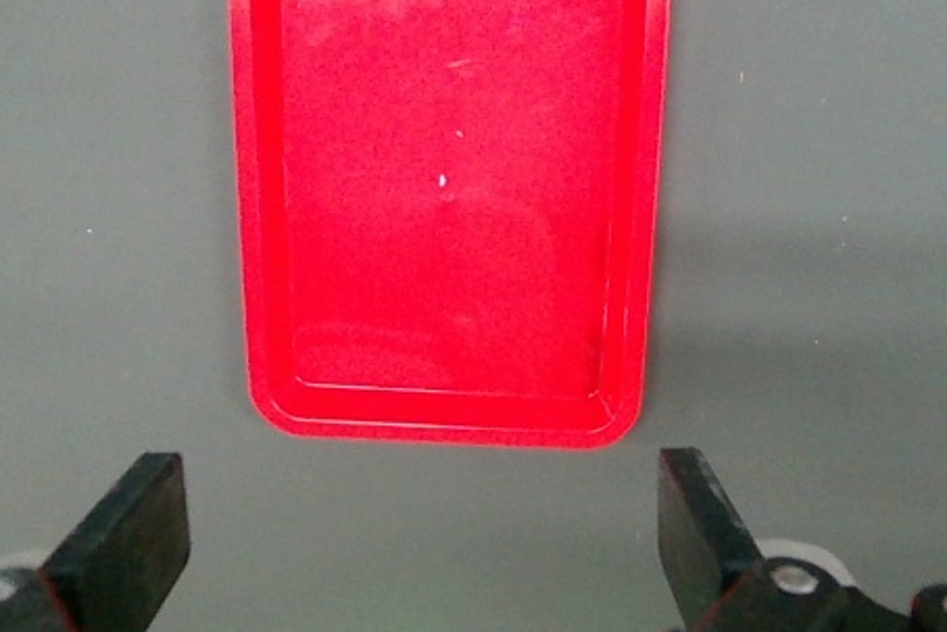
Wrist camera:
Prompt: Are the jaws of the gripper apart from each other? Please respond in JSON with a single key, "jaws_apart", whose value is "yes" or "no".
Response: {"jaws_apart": "yes"}

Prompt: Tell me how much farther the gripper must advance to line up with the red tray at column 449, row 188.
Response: 37.3 cm

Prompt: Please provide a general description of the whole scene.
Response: A shallow red tray with rounded corners lies on a plain grey surface, extending beyond the top edge of the photo. Two dark gripper jaws are visible at the lower left and lower right. A few small pale specks are scattered across the tray and the surface.

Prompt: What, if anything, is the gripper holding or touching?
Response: Nothing; the gripper is empty.

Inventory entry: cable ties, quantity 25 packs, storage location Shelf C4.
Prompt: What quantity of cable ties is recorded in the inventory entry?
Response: 25 packs

